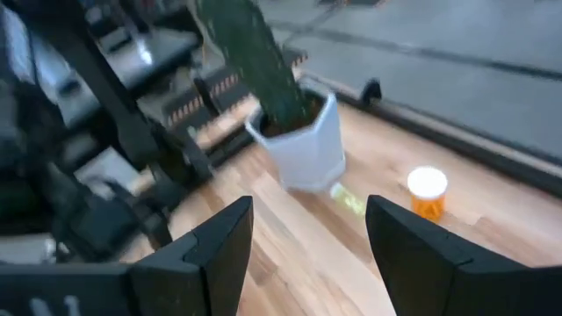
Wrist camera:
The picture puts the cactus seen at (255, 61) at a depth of 34.5 centimeters.
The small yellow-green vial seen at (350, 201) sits 45.3 centimeters from the camera.
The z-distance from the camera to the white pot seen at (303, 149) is 42.2 centimeters.
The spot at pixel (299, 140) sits 40.6 centimeters from the camera.
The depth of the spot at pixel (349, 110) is 61.4 centimeters.
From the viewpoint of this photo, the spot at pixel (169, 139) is 54.2 centimeters away.
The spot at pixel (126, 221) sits 30.6 centimeters from the camera.
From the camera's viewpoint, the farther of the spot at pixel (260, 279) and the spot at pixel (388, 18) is the spot at pixel (388, 18).
